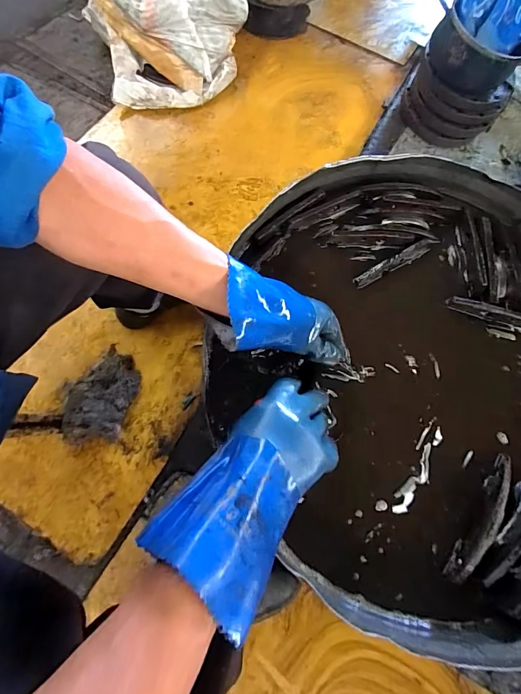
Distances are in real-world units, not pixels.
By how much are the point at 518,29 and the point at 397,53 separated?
1.352ft

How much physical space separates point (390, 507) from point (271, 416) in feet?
0.689

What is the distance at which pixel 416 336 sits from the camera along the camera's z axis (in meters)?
0.523

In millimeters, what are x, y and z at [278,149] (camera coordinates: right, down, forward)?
(53, -579, 979)

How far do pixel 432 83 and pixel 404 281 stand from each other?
2.322 feet

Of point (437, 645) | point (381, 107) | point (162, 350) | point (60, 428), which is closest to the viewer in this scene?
point (437, 645)

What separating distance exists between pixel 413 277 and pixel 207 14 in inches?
38.40

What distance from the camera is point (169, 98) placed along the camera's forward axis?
0.951 m

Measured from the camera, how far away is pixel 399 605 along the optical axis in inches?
18.47

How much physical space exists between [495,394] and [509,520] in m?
0.144

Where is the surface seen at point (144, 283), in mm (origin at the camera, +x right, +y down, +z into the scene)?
(-116, -68, 370)

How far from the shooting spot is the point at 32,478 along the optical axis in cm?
80.1

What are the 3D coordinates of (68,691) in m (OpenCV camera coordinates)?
(-0.113, 0.198, 0.272)

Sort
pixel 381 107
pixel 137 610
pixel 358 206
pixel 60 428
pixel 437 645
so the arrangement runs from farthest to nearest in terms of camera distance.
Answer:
pixel 381 107 > pixel 60 428 > pixel 358 206 > pixel 437 645 > pixel 137 610

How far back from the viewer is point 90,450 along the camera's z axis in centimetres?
81.9

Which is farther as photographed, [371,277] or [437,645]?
[371,277]

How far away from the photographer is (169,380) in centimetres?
85.3

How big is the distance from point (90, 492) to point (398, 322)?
2.183ft

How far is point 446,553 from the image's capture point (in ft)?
1.573

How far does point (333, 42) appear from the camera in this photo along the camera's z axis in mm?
1048

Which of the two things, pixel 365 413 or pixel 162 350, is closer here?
pixel 365 413

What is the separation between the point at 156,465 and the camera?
31.73 inches

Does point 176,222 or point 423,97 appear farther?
point 423,97
